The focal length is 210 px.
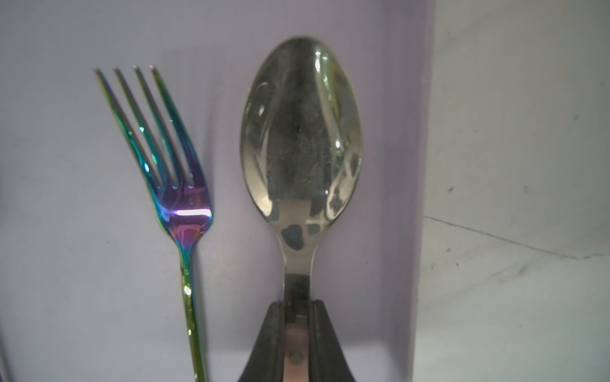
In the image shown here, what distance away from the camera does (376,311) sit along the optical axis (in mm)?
95

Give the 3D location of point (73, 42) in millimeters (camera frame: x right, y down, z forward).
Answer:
(-79, -48, 74)

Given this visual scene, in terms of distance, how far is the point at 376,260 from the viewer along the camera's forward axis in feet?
0.30

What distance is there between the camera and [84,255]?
0.09 metres

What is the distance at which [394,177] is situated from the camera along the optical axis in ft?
0.29

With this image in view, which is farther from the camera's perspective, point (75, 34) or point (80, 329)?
point (80, 329)

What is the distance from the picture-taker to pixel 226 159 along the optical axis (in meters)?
0.08

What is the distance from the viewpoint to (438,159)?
88 millimetres

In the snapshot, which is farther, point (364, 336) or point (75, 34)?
point (364, 336)

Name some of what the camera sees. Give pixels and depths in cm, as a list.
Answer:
- spoon (301, 131): 7.6 cm
- fork (184, 211): 8.5 cm
- tray (49, 231): 8.6 cm

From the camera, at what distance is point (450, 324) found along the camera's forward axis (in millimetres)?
101

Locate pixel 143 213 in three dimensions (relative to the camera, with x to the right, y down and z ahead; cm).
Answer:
(-6.2, 0.8, 8.6)

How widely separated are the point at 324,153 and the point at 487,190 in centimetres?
7.3

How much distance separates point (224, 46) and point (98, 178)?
0.07 m

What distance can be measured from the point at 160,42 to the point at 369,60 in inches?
2.92

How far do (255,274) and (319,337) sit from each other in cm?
3.4

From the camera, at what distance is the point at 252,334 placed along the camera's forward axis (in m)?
0.10
